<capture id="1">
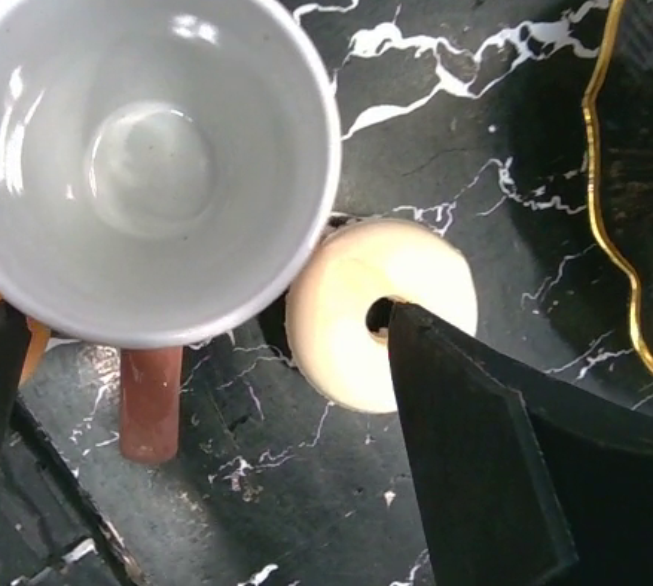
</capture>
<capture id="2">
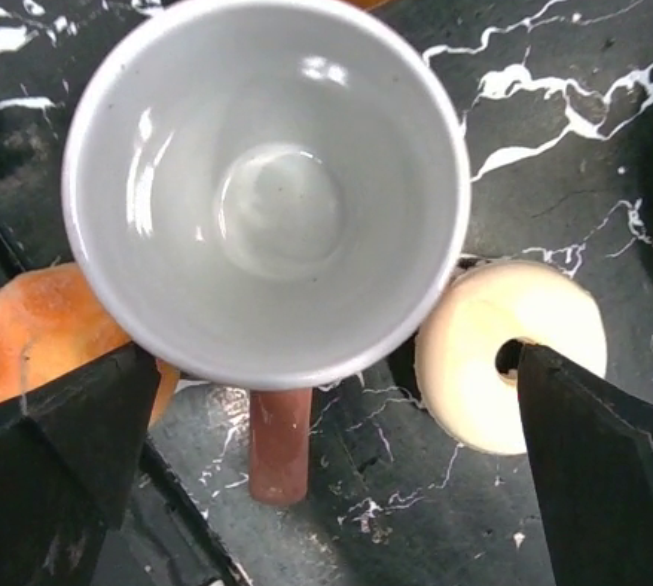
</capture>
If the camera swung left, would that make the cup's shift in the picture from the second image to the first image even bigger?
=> no
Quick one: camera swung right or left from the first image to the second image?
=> left
